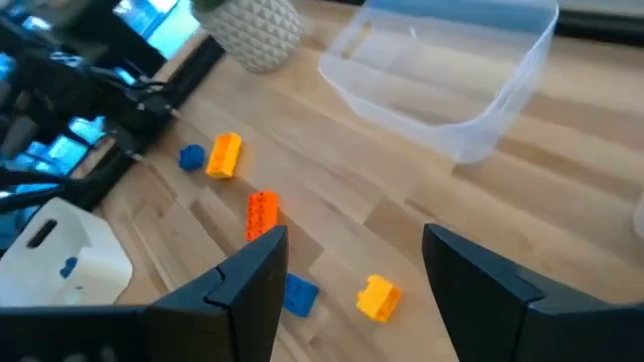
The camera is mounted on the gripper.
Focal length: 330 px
Which way do you tap the orange-yellow block near 263,200, right or left in this view, to open the gap between it and the small yellow block near 378,298? -> left
If the small yellow block near 378,298 and the orange-yellow block near 263,200 were packed in a box in reverse order from how the photo shows them, which side would the small yellow block near 378,298 be on, right or left? -> left
